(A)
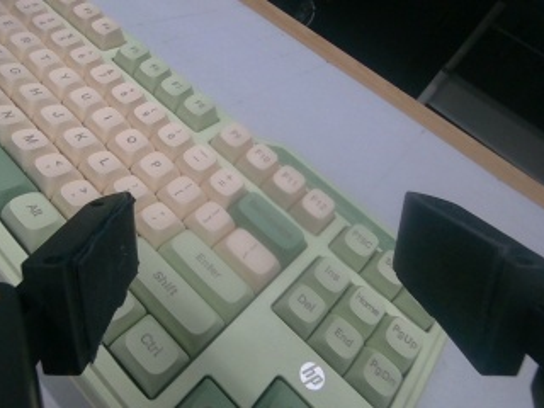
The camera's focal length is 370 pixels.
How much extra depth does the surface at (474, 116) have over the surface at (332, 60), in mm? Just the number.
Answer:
1036
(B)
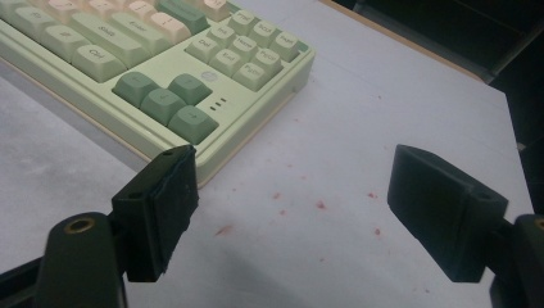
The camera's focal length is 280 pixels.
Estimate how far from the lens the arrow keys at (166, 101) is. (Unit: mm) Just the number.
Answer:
144
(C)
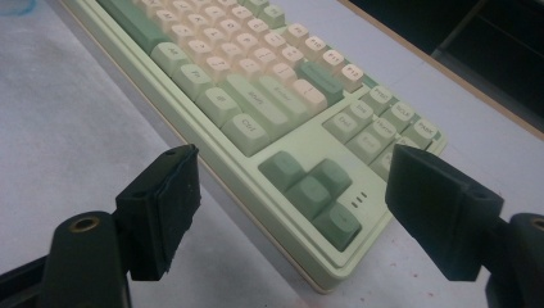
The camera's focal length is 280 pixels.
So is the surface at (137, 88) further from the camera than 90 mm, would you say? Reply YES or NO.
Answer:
YES.
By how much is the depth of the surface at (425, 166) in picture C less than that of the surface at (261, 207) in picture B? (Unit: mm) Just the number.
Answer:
71
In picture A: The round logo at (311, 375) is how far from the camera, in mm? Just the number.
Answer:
143
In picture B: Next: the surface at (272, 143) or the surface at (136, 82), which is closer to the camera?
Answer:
surface at (136, 82)
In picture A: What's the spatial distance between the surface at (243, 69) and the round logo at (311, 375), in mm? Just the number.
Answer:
260
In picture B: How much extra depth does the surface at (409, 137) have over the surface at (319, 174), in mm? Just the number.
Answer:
59
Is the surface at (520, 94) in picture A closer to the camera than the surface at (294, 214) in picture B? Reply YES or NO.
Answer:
NO.
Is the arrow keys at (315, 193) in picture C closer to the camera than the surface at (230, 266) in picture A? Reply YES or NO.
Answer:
YES.
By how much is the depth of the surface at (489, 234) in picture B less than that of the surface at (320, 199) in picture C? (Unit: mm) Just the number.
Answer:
66
